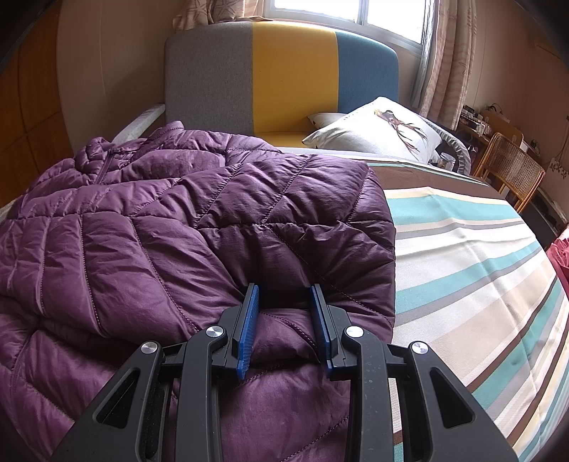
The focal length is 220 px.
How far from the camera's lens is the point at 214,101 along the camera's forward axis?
73.8 centimetres

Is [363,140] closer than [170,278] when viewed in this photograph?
No

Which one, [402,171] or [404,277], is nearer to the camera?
[404,277]

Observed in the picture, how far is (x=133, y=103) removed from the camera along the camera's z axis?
2.865ft

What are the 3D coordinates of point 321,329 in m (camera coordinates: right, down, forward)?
(0.016, 0.037, 0.083)

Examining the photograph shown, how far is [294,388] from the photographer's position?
0.264 ft

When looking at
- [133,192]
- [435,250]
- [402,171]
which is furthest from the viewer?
[402,171]

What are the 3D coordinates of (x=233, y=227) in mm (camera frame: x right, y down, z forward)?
(-30, -6, 133)

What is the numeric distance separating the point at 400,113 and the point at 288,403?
840mm

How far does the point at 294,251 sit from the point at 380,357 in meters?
0.078

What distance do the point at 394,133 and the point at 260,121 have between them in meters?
0.541

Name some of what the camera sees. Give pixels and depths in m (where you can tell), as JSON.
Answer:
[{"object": "striped bed", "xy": [480, 256]}, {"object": "white pillow", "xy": [377, 132], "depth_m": 0.530}, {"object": "wicker chair", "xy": [512, 171]}]

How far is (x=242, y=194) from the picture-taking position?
14.8 centimetres

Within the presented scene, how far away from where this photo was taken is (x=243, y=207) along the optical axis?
140mm

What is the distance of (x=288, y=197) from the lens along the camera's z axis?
143mm

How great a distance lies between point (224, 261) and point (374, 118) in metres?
0.665

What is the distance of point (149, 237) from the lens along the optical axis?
115 mm

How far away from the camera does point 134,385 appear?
0.048 metres
